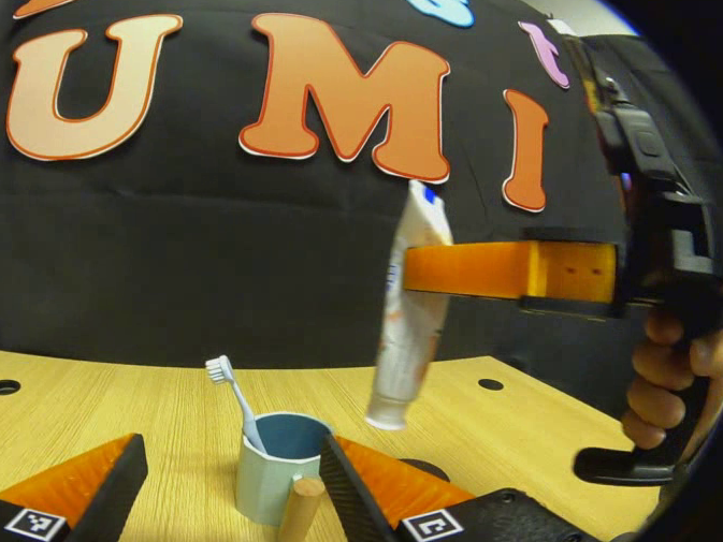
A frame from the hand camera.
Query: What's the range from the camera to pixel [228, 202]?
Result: 0.498 meters, roughly.
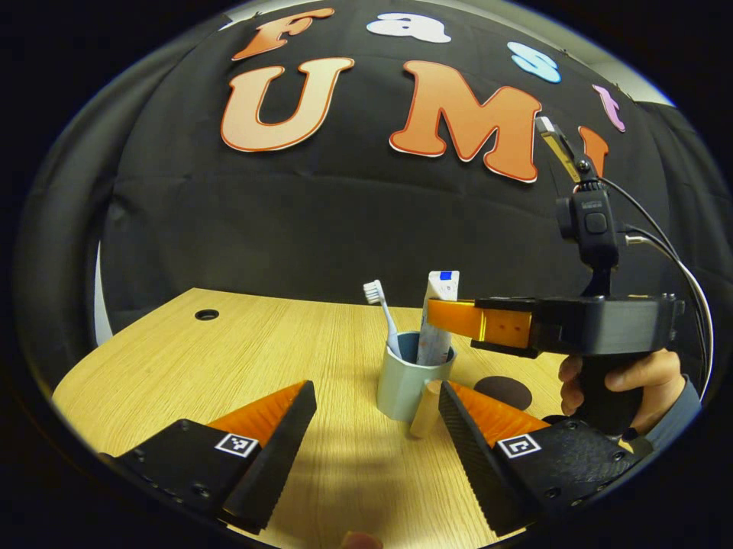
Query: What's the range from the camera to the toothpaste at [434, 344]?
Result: 0.228 meters, roughly.
